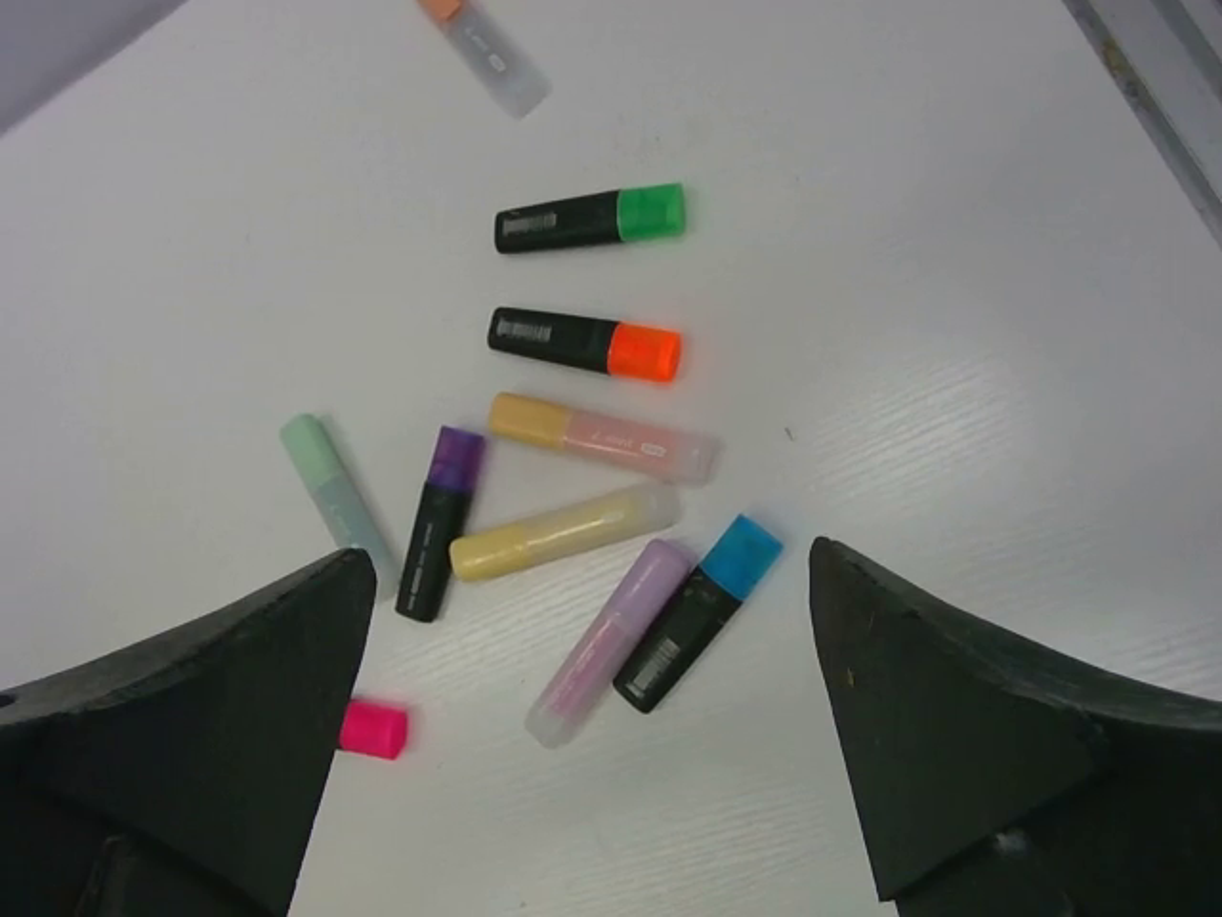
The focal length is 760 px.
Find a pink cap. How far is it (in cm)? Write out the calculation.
Location: (375, 726)
Edges: (369, 755), (380, 703)
Span in pixels = sqrt((380 - 369)**2 + (755 - 703)**2) = 53 px
Actual span ~ 2.7 cm
Distance = focal length * actual span / span in pixels = 760 * 2.7 / 53 = 38.7 cm
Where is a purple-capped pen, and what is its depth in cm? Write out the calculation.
Location: (461, 449)
Edges: (414, 617), (463, 433)
Span in pixels = sqrt((463 - 414)**2 + (617 - 433)**2) = 190 px
Actual span ~ 10.2 cm
Distance = focal length * actual span / span in pixels = 760 * 10.2 / 190 = 40.8 cm
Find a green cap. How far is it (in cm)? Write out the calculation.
Location: (646, 211)
Edges: (618, 216), (684, 208)
Span in pixels = sqrt((684 - 618)**2 + (216 - 208)**2) = 66 px
Actual span ~ 3.4 cm
Distance = focal length * actual span / span in pixels = 760 * 3.4 / 66 = 39.2 cm
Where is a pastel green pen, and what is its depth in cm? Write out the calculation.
Location: (346, 514)
Edges: (294, 419), (389, 594)
Span in pixels = sqrt((389 - 294)**2 + (594 - 419)**2) = 199 px
Actual span ~ 11.9 cm
Distance = focal length * actual span / span in pixels = 760 * 11.9 / 199 = 45.4 cm
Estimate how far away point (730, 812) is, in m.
0.351
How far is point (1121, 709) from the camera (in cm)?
6.7
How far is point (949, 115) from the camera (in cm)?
35.6
